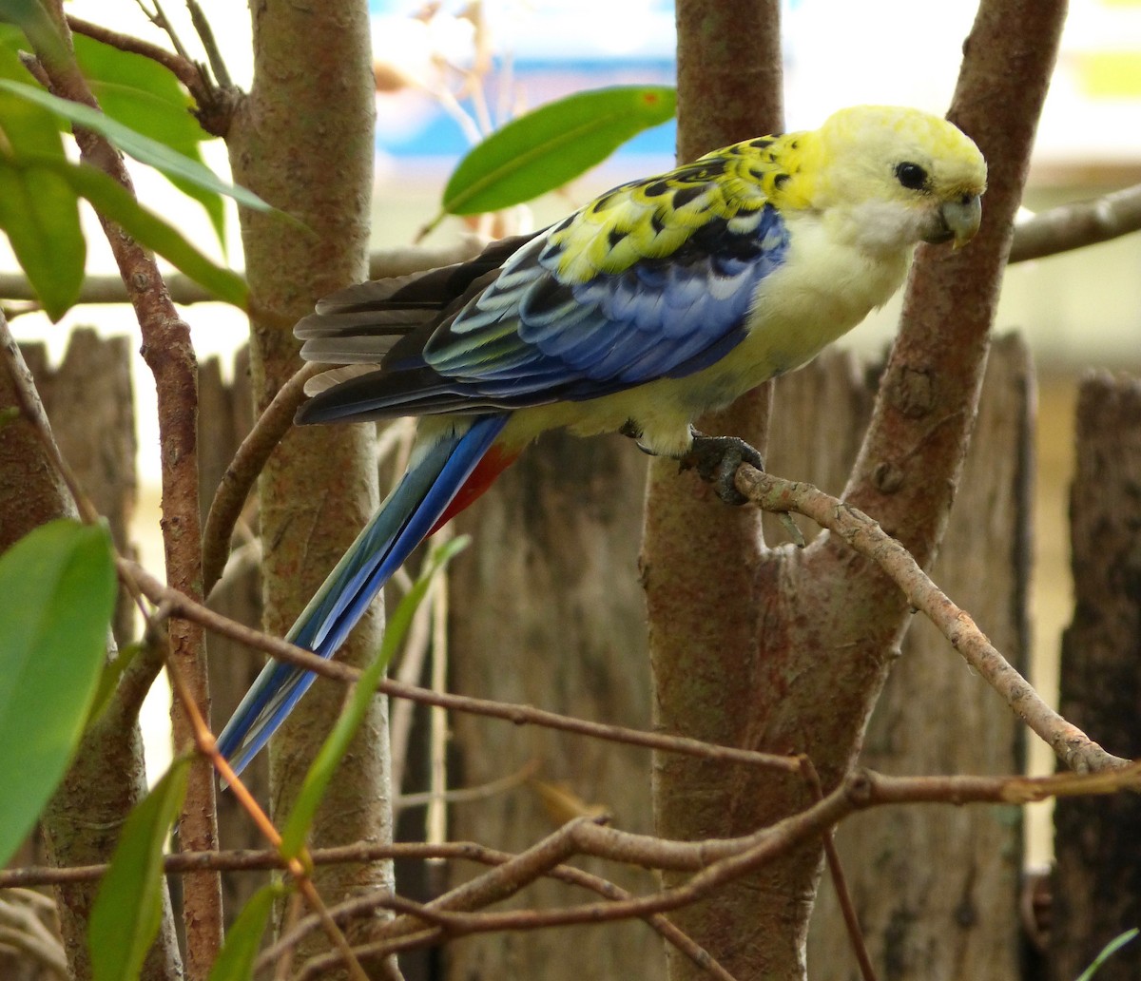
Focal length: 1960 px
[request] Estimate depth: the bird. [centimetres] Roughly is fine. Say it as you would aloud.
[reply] Fifty-eight centimetres.
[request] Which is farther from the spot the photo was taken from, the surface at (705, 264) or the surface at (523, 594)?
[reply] The surface at (523, 594).
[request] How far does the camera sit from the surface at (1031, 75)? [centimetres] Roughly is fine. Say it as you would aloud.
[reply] Fifty-three centimetres.
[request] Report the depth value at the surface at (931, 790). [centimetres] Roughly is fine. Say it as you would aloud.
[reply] Thirty-four centimetres.
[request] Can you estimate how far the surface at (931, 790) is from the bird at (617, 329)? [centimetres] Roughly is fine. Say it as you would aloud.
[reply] Twenty-seven centimetres.
